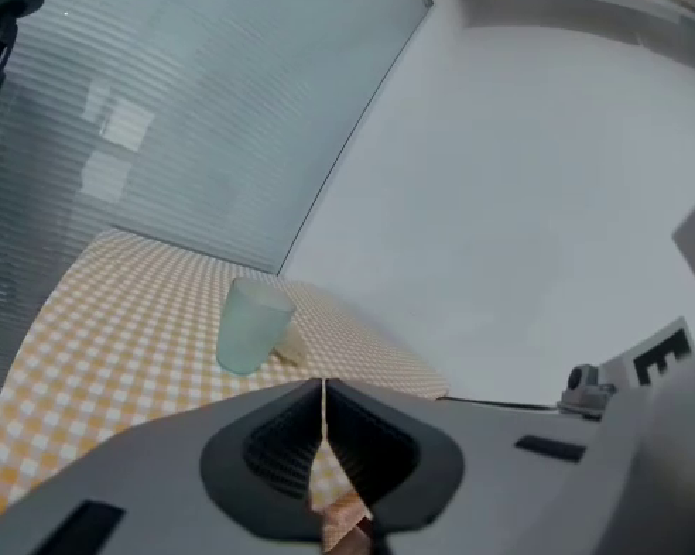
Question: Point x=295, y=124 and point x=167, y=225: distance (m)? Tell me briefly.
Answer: Estimated: 0.473m.

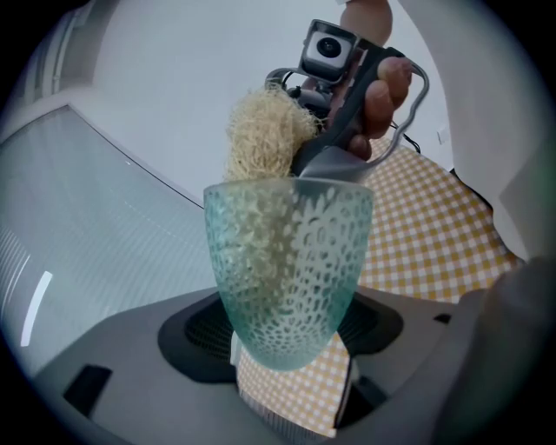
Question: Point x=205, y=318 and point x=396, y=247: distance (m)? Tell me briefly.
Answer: Estimated: 0.246m.

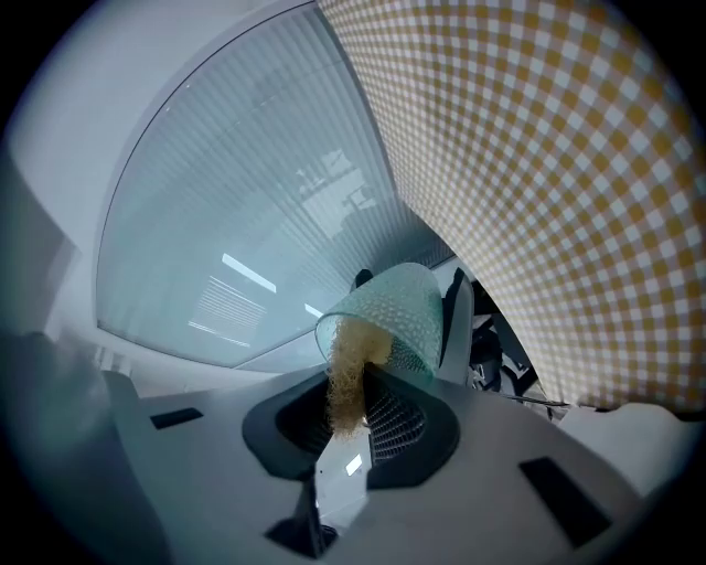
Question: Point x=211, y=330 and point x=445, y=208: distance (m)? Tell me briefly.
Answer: Estimated: 1.074m.

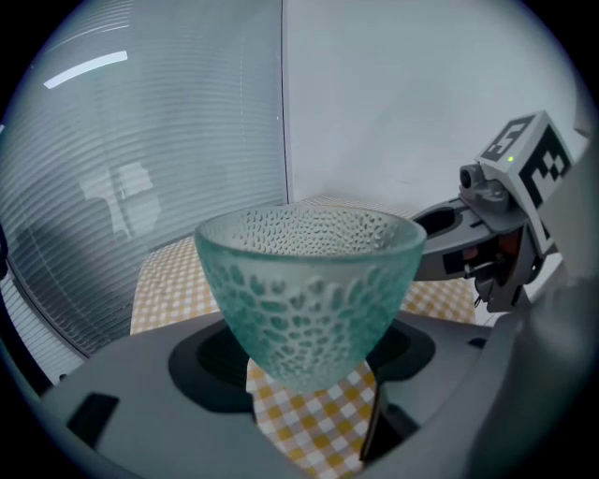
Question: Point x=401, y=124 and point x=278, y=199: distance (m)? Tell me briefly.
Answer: Estimated: 0.550m.

